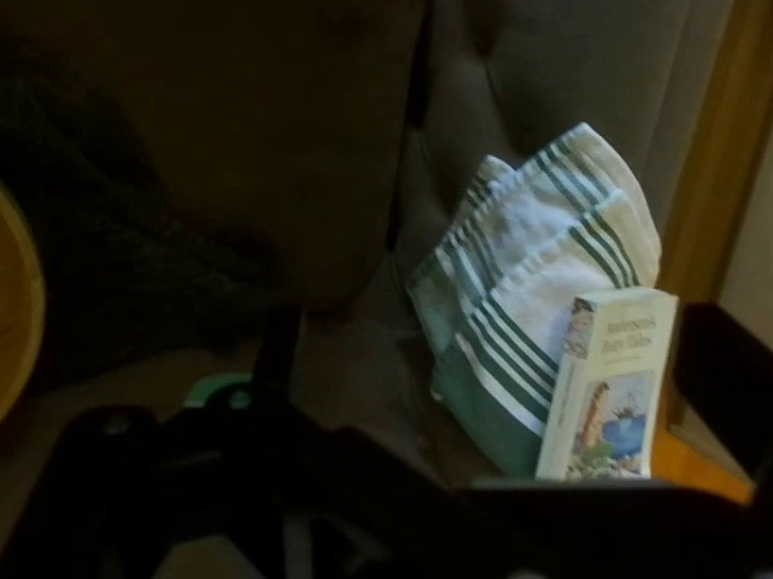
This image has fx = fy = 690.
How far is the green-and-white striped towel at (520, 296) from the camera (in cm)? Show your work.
Actual span ≈ 27.1 cm
Opposite edges: (449, 408), (614, 151)
Span in the image = √((614 − 449)² + (408 − 151)²) = 305 px
Distance = focal length × actual span ÷ span in the image = 690 × 27.1 ÷ 305 = 61.3 cm
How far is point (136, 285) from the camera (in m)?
0.645
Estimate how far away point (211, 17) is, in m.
0.663
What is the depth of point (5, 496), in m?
0.562
